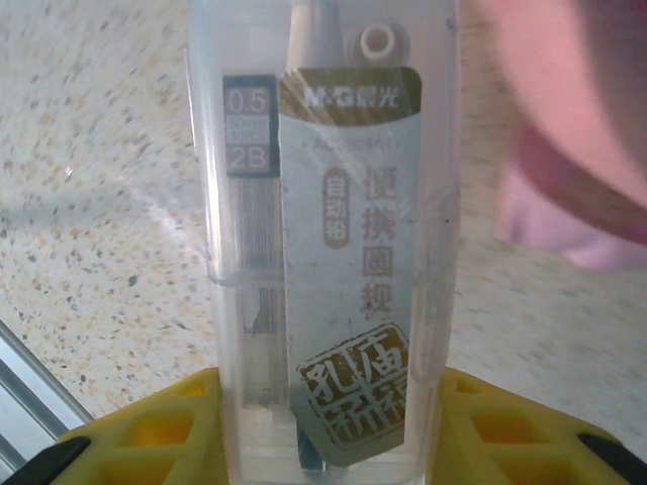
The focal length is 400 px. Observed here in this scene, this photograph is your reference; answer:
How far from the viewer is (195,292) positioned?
0.167 meters

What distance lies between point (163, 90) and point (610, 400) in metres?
0.215

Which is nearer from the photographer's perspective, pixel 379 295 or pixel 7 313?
pixel 379 295

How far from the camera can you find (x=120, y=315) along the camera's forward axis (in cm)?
17.3

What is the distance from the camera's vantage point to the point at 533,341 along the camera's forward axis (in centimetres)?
15.3

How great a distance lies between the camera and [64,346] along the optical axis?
17.8cm

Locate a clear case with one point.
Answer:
[324, 201]

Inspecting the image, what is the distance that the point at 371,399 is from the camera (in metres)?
0.071

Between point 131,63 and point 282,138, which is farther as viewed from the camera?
point 131,63

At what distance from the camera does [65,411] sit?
182 millimetres

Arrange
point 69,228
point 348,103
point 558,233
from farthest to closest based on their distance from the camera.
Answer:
point 69,228 > point 558,233 > point 348,103

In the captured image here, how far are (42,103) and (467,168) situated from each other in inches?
6.86

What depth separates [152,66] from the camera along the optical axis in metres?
0.156

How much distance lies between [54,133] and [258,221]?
0.479 ft

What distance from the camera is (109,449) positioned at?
60mm

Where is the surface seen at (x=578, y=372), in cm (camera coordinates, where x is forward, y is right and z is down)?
(15.3, 9.9, 4.9)

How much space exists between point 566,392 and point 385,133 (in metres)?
0.148

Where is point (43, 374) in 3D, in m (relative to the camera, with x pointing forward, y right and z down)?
(0.181, -0.130, 0.059)
